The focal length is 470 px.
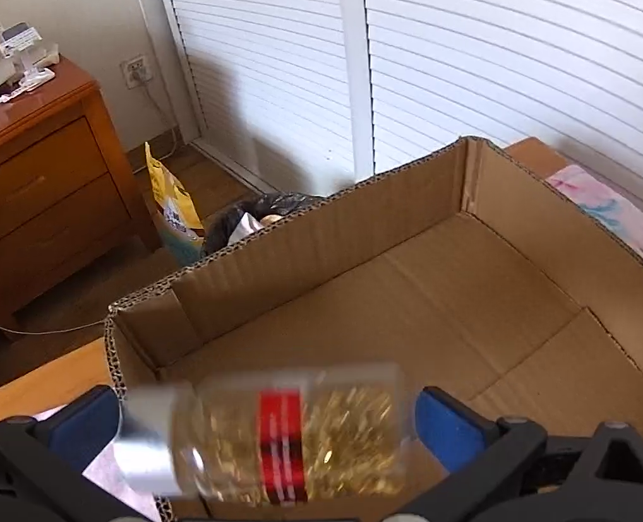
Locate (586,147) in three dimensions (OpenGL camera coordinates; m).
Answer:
(0.301, 0.128, -0.462)

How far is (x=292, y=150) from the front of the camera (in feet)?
3.50

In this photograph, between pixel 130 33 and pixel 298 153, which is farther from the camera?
pixel 130 33

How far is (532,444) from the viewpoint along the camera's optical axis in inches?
3.31

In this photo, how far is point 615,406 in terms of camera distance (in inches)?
8.36

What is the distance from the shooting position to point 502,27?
461 millimetres

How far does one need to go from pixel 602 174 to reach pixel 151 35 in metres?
1.20

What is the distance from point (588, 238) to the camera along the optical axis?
23.3 centimetres

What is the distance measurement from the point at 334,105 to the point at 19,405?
723mm

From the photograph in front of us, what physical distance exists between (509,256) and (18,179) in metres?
0.88

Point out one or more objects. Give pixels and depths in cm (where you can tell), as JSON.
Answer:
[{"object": "wooden nightstand", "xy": [21, 184], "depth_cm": 79.5}, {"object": "clear bottle", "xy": [273, 440]}, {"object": "open cardboard box", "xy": [463, 298], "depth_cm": 27.8}, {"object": "white slatted wardrobe", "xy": [526, 14], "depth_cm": 42.6}]

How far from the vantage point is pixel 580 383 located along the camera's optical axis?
226mm

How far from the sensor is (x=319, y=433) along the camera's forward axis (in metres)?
0.11

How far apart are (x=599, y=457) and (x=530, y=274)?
0.728ft

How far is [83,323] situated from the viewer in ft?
3.24

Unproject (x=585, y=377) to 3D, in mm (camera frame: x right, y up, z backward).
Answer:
(148, -62, -228)

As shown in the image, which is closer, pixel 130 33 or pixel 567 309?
pixel 567 309
